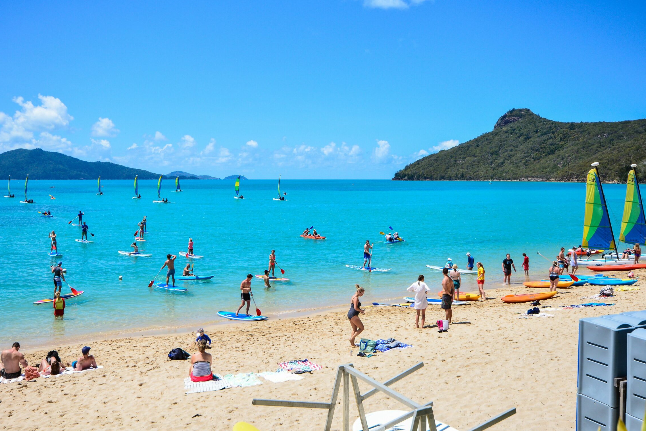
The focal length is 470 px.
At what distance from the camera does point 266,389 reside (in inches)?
347

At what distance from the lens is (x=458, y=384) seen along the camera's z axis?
8.71 metres

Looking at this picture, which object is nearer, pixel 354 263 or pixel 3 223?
pixel 354 263

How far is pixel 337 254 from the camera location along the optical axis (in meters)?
29.9

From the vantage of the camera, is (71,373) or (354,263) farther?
(354,263)

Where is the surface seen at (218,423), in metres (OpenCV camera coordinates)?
(-1.66, 3.30, 7.41)

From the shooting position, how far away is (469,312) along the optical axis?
15.4 m

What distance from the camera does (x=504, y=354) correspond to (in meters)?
10.3

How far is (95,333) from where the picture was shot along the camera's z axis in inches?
571

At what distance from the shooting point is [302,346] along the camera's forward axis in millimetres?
12032

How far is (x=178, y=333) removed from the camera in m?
14.4

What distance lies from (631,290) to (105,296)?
809 inches

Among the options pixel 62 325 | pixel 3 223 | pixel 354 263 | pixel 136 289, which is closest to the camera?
pixel 62 325

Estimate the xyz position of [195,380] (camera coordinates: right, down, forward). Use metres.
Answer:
(-2.55, 3.32, 9.36)

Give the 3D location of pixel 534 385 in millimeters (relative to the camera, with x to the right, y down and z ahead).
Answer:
(3792, 3050, 8539)

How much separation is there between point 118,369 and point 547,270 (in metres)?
22.1

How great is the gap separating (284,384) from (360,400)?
4.98 meters

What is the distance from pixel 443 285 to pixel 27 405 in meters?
9.98

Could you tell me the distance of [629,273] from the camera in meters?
21.9

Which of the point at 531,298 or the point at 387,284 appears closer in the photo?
the point at 531,298

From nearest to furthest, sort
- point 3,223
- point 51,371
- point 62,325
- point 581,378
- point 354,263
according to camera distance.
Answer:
point 581,378, point 51,371, point 62,325, point 354,263, point 3,223

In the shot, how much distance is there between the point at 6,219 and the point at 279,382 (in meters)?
55.0

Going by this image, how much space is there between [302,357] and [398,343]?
2399mm
